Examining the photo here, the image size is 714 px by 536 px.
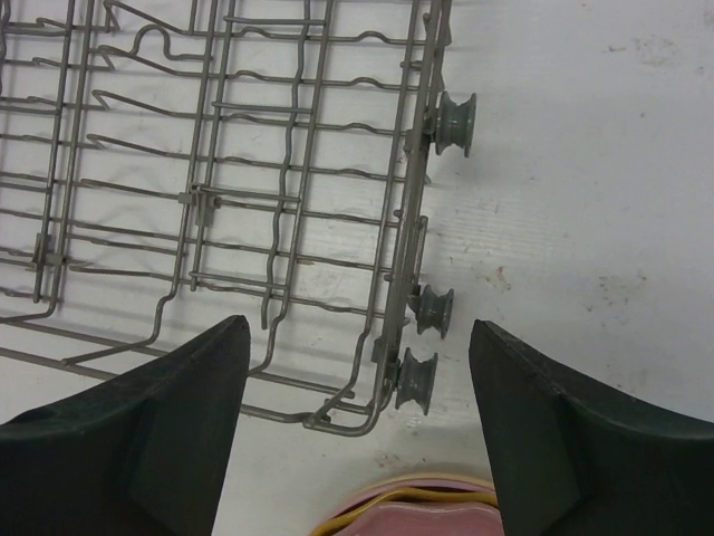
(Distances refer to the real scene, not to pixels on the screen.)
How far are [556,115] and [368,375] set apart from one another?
19.8 centimetres

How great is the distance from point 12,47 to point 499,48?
368mm

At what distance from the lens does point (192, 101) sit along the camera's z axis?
34.3 cm

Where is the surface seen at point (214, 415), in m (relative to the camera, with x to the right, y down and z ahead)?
(-0.034, 0.035, 0.117)

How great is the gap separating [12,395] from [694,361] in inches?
18.75

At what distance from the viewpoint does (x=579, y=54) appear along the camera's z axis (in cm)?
28.4

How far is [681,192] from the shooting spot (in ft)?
0.888

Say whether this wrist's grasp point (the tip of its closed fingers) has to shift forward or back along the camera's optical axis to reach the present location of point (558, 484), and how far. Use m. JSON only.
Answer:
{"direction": "back", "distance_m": 0.067}

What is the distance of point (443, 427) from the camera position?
0.301 meters

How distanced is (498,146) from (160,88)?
241 millimetres

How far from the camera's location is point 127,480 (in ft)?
0.247

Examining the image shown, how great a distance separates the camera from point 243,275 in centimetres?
33.3

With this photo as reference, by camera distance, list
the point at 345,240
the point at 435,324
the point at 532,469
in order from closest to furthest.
the point at 532,469 → the point at 435,324 → the point at 345,240

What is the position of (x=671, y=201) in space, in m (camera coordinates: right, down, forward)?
(0.181, -0.038, 0.272)

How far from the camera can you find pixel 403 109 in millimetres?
304

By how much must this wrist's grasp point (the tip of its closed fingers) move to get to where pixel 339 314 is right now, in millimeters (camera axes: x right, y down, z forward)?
(-11, 12, 168)

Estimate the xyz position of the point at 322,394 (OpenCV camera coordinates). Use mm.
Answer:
(-22, 83, 320)

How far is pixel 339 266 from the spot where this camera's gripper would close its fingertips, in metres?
0.168

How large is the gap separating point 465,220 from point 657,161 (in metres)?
0.114

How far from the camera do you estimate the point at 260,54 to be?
1.084 feet

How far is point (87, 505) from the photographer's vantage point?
0.065 meters

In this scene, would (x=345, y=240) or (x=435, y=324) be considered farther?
(x=345, y=240)

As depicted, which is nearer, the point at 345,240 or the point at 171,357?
the point at 171,357

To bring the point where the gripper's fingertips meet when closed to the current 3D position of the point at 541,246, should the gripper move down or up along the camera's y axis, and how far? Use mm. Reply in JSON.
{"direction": "up", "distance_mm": 31}

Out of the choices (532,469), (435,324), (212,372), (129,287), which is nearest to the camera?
(532,469)

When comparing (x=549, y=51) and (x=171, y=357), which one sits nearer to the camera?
(x=171, y=357)

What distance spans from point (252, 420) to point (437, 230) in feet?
0.586
